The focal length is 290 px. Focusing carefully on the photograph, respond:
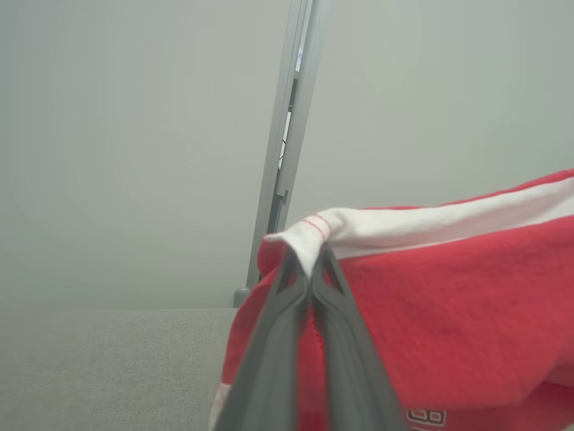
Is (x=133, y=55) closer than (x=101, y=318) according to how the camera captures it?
No

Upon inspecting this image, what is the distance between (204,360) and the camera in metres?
0.331

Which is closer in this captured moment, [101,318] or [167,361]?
[167,361]

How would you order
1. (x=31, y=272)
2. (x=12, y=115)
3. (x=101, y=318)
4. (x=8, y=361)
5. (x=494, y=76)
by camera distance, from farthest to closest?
(x=494, y=76)
(x=31, y=272)
(x=12, y=115)
(x=101, y=318)
(x=8, y=361)

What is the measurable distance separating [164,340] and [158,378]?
0.061 m

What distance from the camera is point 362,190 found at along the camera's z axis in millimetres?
720

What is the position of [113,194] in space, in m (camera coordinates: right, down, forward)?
(-0.327, -0.040, 0.586)

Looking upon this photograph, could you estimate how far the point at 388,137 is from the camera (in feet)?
2.256

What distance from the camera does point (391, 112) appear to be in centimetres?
66.8

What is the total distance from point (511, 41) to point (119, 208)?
0.966 meters

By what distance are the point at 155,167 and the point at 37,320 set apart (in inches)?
12.53

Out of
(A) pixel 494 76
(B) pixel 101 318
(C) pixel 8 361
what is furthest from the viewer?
(A) pixel 494 76

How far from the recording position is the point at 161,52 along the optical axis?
527mm

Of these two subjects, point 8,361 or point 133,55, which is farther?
point 133,55

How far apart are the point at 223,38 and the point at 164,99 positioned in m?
0.150

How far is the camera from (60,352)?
1.025ft

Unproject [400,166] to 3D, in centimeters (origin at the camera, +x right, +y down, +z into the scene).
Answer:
(28.6, -12.4, 72.0)

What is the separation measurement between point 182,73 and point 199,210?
257 millimetres

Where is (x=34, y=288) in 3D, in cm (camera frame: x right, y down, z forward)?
(-50.4, 14.7, 61.0)

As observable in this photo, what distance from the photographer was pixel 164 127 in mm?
567

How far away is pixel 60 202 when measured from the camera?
1.866 feet

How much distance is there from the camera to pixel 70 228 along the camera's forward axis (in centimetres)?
58.8

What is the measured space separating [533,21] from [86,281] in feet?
3.895
